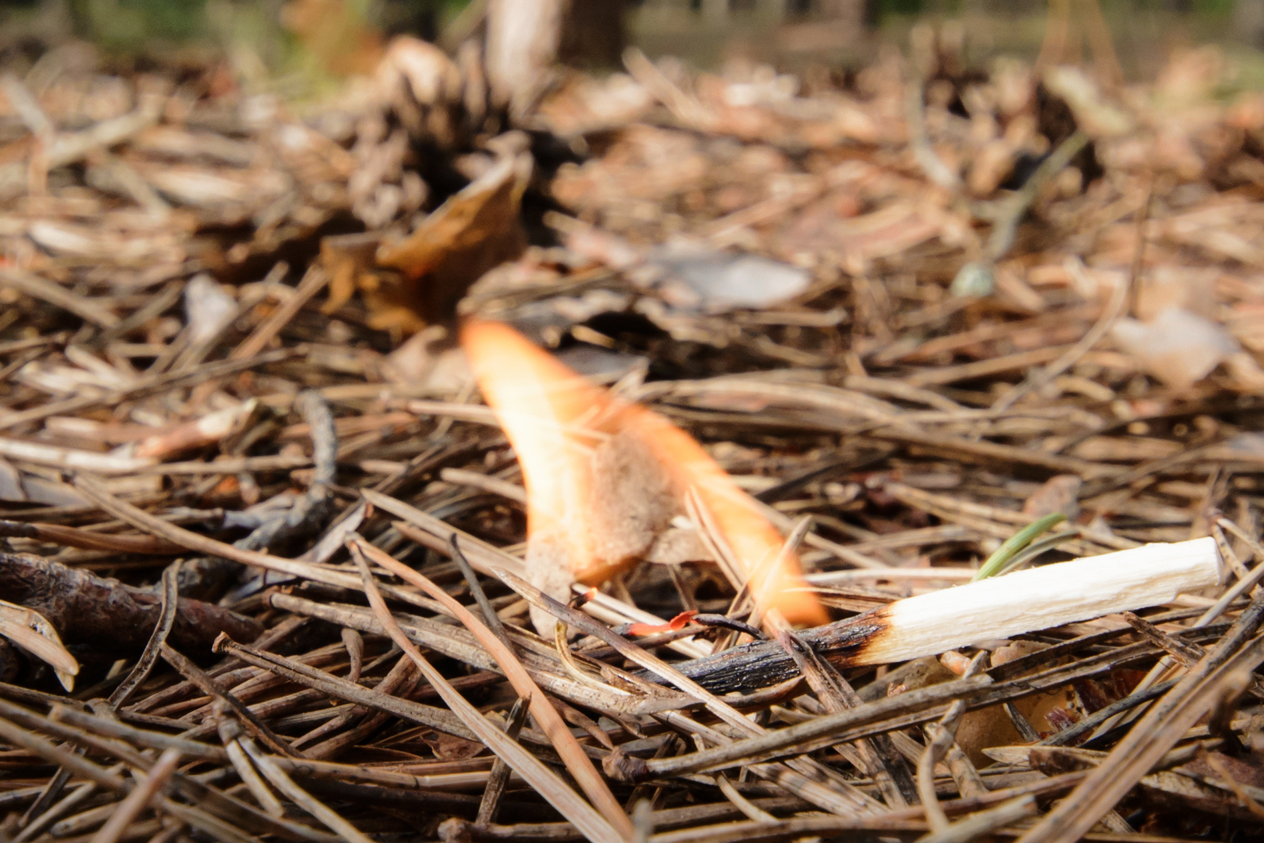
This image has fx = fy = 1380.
<question>If you measured the wooden matchstick with a tape, what would you get along its longest side?
A) 40 millimetres
B) 73 millimetres</question>
<answer>A)</answer>
<question>What's the spatial distance between the orange flame located at (588, 490) and the wooden matchstick located at (979, 611)?
A) 36 millimetres
B) 173 millimetres
C) 376 millimetres
D) 79 millimetres</question>
<answer>A)</answer>
<question>How far does the orange flame extend at its longest?
A) 6 millimetres
B) 11 millimetres
C) 42 millimetres
D) 22 millimetres</question>
<answer>C)</answer>
